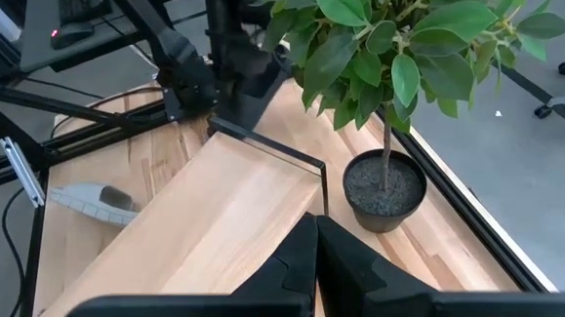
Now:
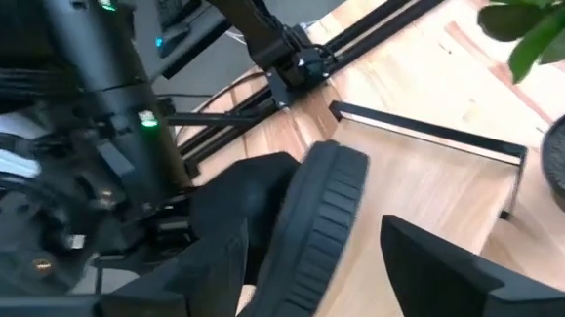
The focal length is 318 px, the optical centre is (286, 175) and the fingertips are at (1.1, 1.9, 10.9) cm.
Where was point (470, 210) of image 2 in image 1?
[289, 203]
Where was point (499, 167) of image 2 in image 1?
[311, 177]
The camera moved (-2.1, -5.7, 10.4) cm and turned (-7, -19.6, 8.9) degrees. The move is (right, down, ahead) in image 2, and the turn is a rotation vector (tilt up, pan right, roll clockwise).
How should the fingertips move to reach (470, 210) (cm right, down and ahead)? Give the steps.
Match in image 1: (289, 203)
Lens distortion: small
Corrected for the turn = (289, 203) rotated by (7, 19.6, -8.9) degrees = (404, 155)
Shift in x = 404 - 470 = -66 px
Pixels from centre = 404 - 286 = 118 px
Depth = (focal length * move right - pixels from centre * move ahead) / shift = (318 * (-2.1) - 118 * 10.4) / (-66) = (-667.8 - 1227.2) / (-66) = -1895 / (-66) = 28.7 cm
Right of the camera = (x - centre x) * depth / focal length = (470 - 286) * 28.7 / 318 = 16.6 cm
Down from the camera = (y - centre y) * depth / focal length = (210 - 175) * 28.7 / 318 = 3.2 cm
Offset = (right, down, depth) - fingertips = (16.6, 3.2, 28.7) - (1.1, 1.9, 10.9) = (15.5, 1.3, 17.8) cm
Between the fingers? no
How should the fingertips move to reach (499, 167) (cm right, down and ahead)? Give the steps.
Match in image 1: (311, 177)
Lens distortion: small
Corrected for the turn = (311, 177) rotated by (7, 19.6, -8.9) degrees = (425, 123)
Shift in x = 425 - 499 = -74 px
Pixels from centre = 425 - 286 = 139 px
Depth = (focal length * move right - pixels from centre * move ahead) / shift = (318 * (-2.1) - 139 * 10.4) / (-74) = (-667.8 - 1445.6) / (-74) = -2113.4 / (-74) = 28.6 cm
Right of the camera = (x - centre x) * depth / focal length = (499 - 286) * 28.6 / 318 = 19.2 cm
Down from the camera = (y - centre y) * depth / focal length = (167 - 175) * 28.6 / 318 = -0.7 cm
Offset = (right, down, depth) - fingertips = (19.2, -0.7, 28.6) - (1.1, 1.9, 10.9) = (18.1, -2.6, 17.7) cm
Between the fingers? no
